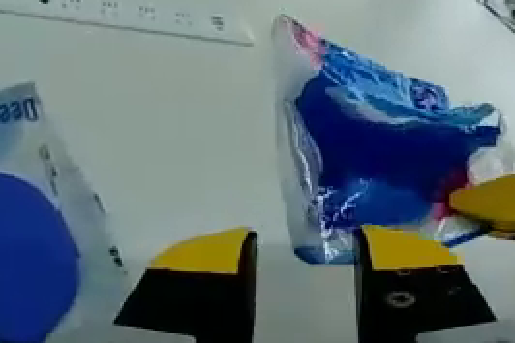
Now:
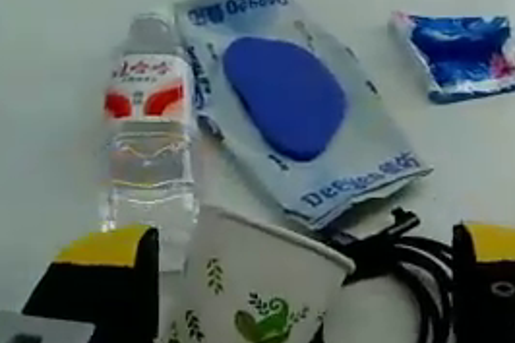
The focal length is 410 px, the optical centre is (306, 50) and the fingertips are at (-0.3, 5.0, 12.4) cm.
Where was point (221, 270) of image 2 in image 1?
out of view
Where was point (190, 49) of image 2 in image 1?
out of view
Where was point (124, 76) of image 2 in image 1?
out of view
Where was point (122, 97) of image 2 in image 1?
out of view
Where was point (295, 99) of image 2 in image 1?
[17, 264]
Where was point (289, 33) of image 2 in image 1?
[29, 166]
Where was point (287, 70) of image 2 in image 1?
[15, 221]
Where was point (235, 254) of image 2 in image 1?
out of view
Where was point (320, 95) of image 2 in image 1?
[50, 262]
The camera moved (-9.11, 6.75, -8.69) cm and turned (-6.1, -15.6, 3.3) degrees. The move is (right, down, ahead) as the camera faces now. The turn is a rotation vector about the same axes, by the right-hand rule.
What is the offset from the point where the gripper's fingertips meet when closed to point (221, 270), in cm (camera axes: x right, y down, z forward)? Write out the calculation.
Match in image 1: out of view, so can't triangulate
Depth by eye ≈ 13.2 cm
Right of the camera ≈ -3.1 cm
Down from the camera ≈ 8.0 cm
Offset = (right, down, depth) - fingertips = (-3.1, 8.0, 13.2) - (-0.3, 5.0, 12.4) = (-2.8, 3.0, 0.8) cm
Is that point where the fingertips would close? no
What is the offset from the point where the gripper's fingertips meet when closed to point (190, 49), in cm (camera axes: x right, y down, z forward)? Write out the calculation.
Match in image 1: out of view, so can't triangulate
Depth by eye ≈ 29.6 cm
Right of the camera ≈ -8.6 cm
Down from the camera ≈ -0.1 cm
Offset = (right, down, depth) - fingertips = (-8.6, -0.1, 29.6) - (-0.3, 5.0, 12.4) = (-8.3, -5.1, 17.2) cm
Is that point where the fingertips would close? no
